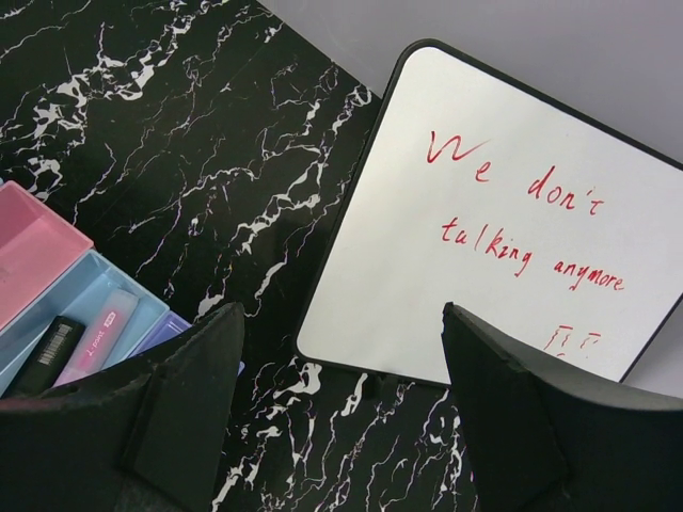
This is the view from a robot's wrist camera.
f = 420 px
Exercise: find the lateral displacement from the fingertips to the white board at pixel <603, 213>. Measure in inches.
10.0 inches right
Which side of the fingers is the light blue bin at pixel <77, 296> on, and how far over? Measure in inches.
8.9 inches left
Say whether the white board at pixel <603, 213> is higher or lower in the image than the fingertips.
higher
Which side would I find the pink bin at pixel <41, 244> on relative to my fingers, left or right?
left
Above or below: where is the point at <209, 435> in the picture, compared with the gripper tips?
below
